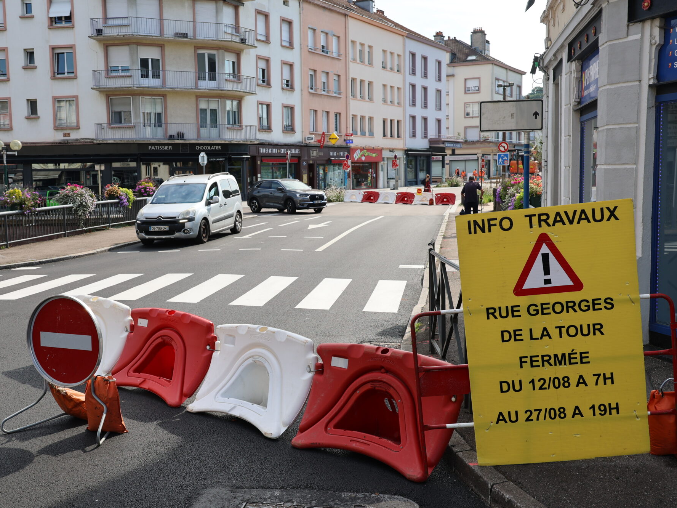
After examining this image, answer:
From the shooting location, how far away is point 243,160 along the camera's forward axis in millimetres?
44617

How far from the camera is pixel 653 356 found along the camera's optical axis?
6567 mm

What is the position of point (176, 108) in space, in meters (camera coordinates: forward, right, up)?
(42.61, -9.97, 8.99)

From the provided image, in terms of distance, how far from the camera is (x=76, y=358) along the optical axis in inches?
207

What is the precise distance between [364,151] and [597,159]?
5091 centimetres

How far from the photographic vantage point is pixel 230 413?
5608 millimetres

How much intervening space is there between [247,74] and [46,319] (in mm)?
41784

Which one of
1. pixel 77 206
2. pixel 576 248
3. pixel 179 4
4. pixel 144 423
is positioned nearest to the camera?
pixel 576 248

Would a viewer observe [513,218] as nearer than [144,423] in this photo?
Yes

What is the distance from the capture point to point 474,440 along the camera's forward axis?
188 inches

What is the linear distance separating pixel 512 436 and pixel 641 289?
348 centimetres

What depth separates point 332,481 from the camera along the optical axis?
4469 mm

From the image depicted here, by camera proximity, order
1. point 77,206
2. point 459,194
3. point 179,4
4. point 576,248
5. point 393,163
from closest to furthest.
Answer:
point 576,248 < point 77,206 < point 179,4 < point 459,194 < point 393,163

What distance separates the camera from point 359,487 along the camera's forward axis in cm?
438

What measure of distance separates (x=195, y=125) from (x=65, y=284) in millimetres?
31119

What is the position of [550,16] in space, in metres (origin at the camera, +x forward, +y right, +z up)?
(13.30, 4.08, 4.55)

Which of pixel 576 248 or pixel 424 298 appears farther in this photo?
pixel 424 298

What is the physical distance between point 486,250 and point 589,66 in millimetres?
6284

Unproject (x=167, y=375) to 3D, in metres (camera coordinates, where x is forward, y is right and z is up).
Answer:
(6.44, -1.60, -1.13)

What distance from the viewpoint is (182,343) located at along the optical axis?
6.17 metres

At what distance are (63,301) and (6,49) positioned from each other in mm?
43404

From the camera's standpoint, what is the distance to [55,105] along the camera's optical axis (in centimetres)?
4235

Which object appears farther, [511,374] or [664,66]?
[664,66]
